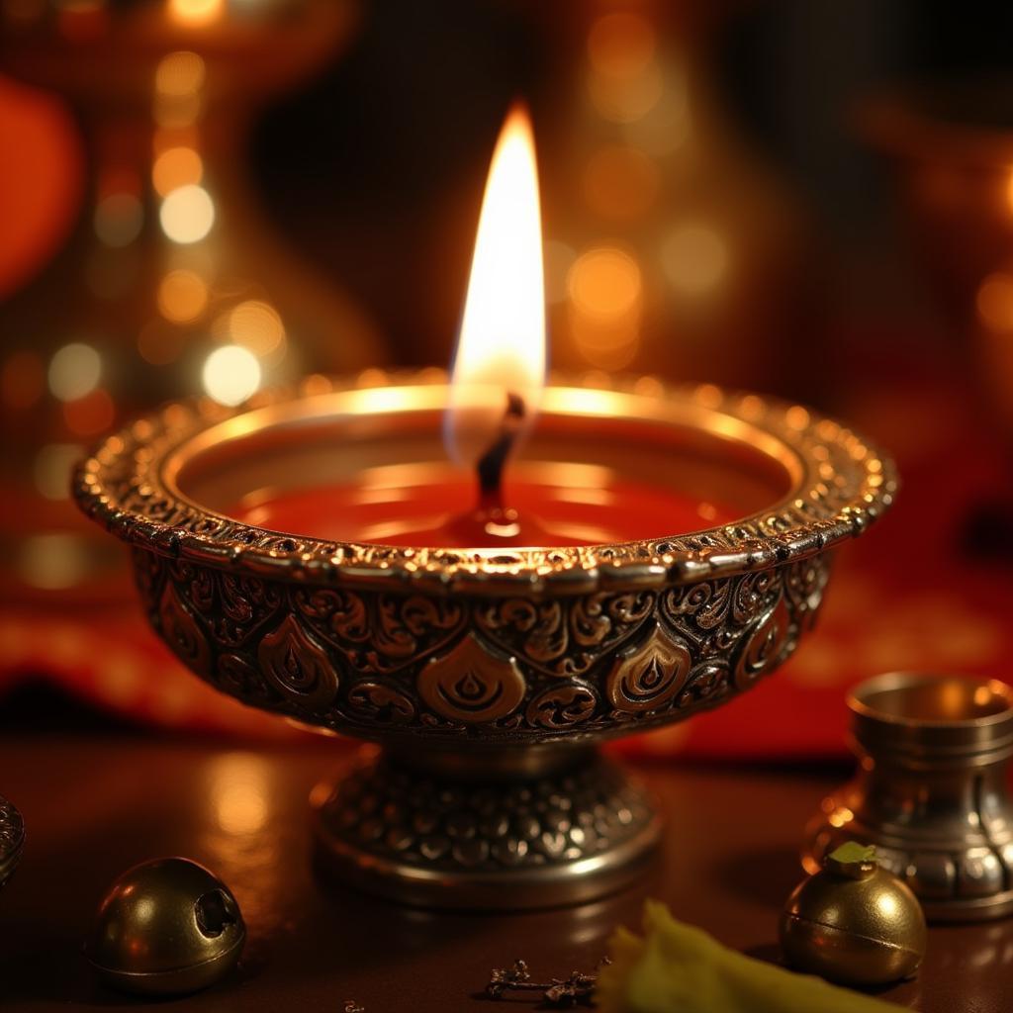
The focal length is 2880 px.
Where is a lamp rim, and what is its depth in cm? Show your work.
Position in the image: (571, 570)
Endpoints: (78, 503), (892, 497)
Size in pixels = sqrt((892 - 78)^2 + (503 - 497)^2) = 814 px
Physical size: about 8.6 cm
Depth = focal length * physical size / size in pixels = 2880 * 8.6 / 814 = 30.4 cm
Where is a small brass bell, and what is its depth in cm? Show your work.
Position in the image: (165, 929)
Endpoints: (86, 952), (238, 909)
Size in pixels = sqrt((238 - 86)^2 + (952 - 909)^2) = 158 px
Physical size: about 1.6 cm
Depth = focal length * physical size / size in pixels = 2880 * 1.6 / 158 = 29.2 cm
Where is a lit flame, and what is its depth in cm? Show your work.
Position in the image: (502, 303)
Endpoints: (471, 464), (522, 109)
Size in pixels = sqrt((522 - 471)^2 + (464 - 109)^2) = 359 px
Physical size: about 4.1 cm
Depth = focal length * physical size / size in pixels = 2880 * 4.1 / 359 = 32.9 cm
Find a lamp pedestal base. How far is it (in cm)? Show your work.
Position in the image: (487, 827)
Endpoints: (317, 827), (660, 830)
Size in pixels = sqrt((660 - 317)^2 + (830 - 827)^2) = 343 px
Physical size: about 3.9 cm
Depth = focal length * physical size / size in pixels = 2880 * 3.9 / 343 = 32.7 cm
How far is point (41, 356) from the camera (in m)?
0.430
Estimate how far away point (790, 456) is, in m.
0.333
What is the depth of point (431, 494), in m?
0.353
